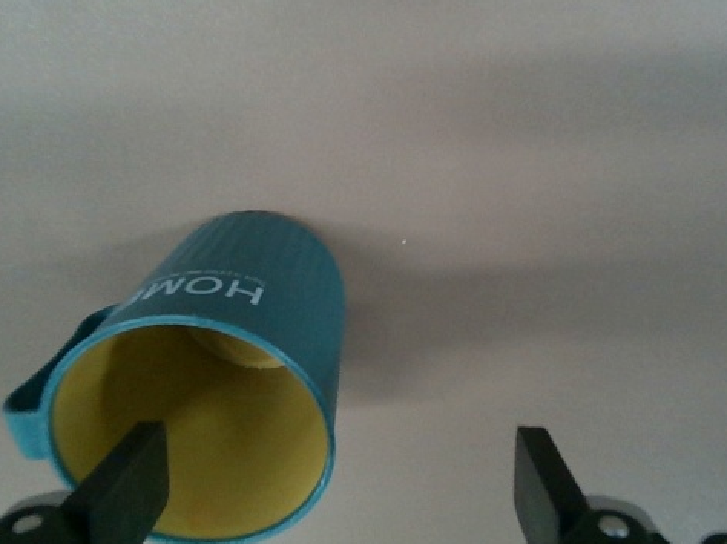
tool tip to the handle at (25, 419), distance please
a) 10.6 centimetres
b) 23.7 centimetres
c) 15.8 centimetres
a) 10.6 centimetres
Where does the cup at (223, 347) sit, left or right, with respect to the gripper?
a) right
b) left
b) left
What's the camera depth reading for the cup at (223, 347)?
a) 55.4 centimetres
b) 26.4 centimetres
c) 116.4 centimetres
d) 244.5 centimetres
b) 26.4 centimetres
